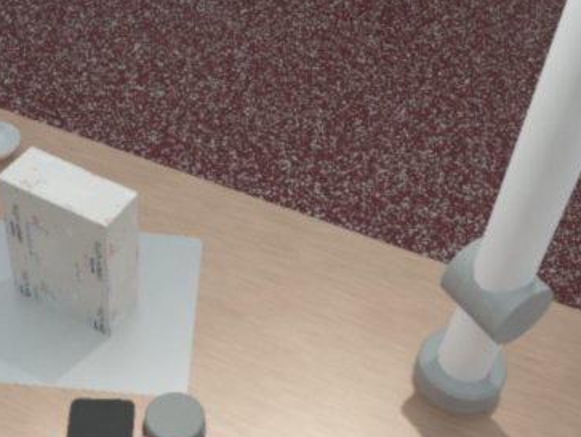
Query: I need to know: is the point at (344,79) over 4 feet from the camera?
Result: yes
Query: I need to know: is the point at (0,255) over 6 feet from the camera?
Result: no
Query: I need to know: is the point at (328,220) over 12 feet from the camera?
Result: no
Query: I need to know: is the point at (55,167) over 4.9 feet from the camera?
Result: no
